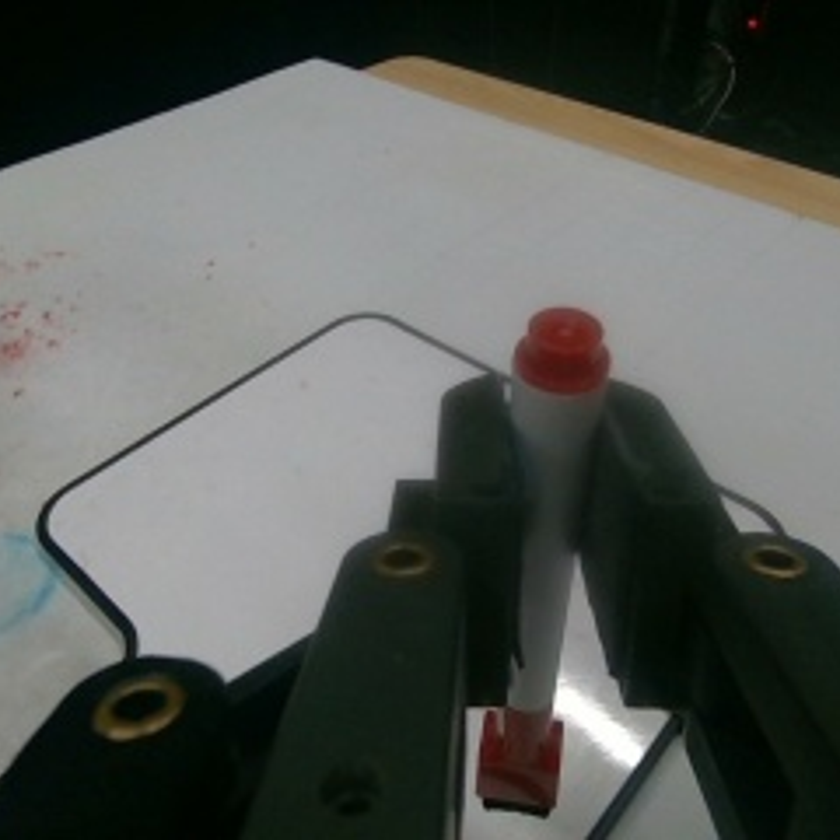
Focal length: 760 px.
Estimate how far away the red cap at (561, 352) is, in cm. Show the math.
Actual span: about 1.0 cm
Edge pixels: (561, 309), (561, 393)
Span in the image = 393 - 309 = 84 px
Depth = focal length * actual span / span in the image = 760 * 1.0 / 84 = 9.0 cm
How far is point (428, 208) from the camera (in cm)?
41.0
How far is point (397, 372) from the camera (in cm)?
30.5
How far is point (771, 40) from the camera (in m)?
1.670
